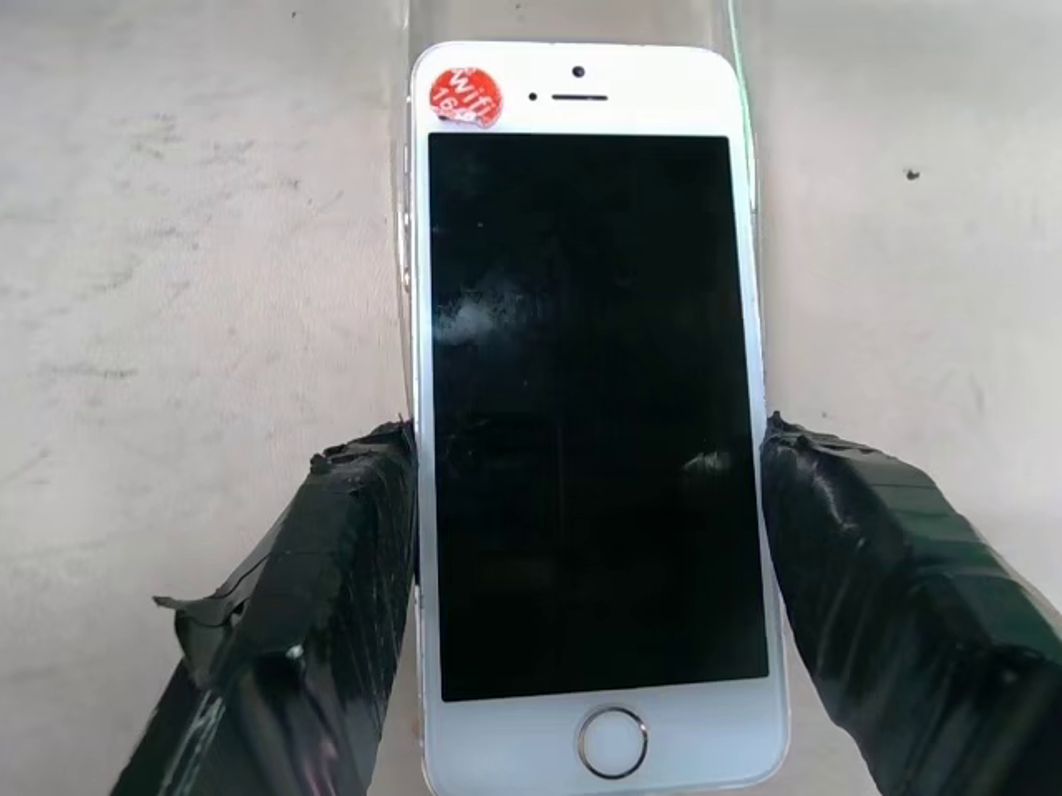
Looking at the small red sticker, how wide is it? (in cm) roughly 1.2 cm
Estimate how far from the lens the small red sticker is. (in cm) roughly 10.8 cm
